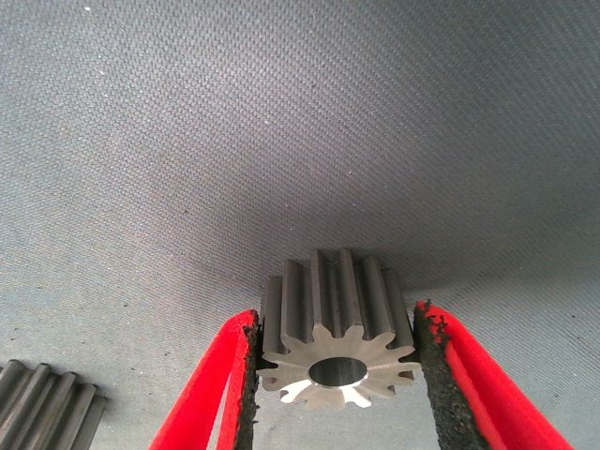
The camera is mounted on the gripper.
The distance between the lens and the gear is 7.9 centimeters.
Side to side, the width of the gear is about 3.5 centimeters.
